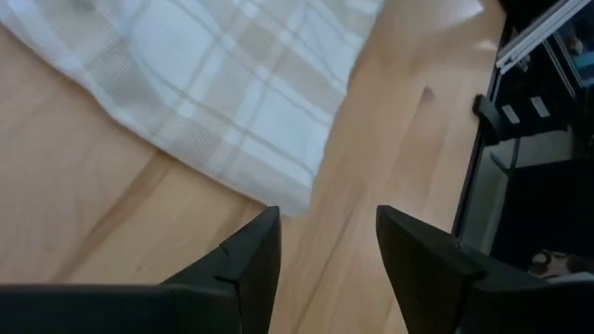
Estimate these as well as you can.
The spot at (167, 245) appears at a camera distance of 138 millimeters.
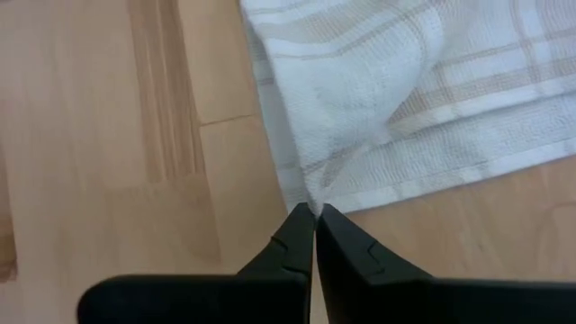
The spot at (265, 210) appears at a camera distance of 129 millimeters.
